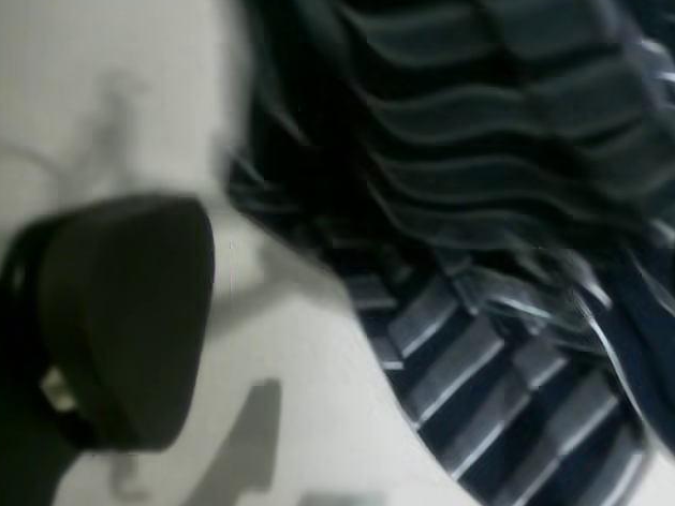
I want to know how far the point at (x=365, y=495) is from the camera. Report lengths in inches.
9.9 in.
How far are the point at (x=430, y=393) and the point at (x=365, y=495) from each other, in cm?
About 5.4 cm.
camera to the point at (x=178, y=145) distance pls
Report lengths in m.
Estimated at 0.325 m.
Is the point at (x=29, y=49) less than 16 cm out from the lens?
nope
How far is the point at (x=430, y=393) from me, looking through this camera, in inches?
Depth: 9.6 in.
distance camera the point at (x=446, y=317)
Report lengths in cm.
It's about 24.2 cm away.
